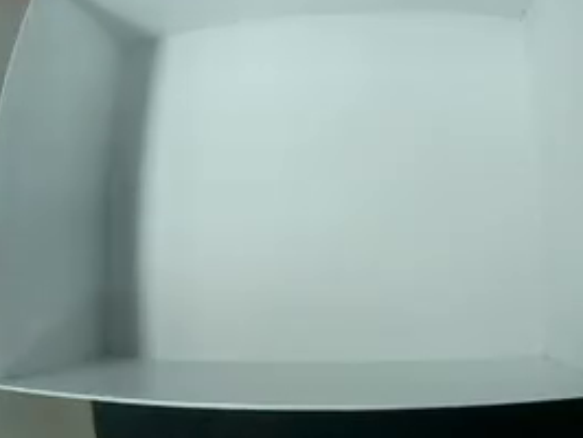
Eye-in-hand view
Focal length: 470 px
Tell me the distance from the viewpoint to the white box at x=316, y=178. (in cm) Around 35.6 cm
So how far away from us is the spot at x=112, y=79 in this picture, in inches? Around 15.8 in
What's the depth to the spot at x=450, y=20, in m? Around 0.355 m
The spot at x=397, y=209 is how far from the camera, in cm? Around 34.0 cm
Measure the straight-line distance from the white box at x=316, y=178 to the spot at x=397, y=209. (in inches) Around 2.6 in
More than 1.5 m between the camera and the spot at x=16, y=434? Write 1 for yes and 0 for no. 0
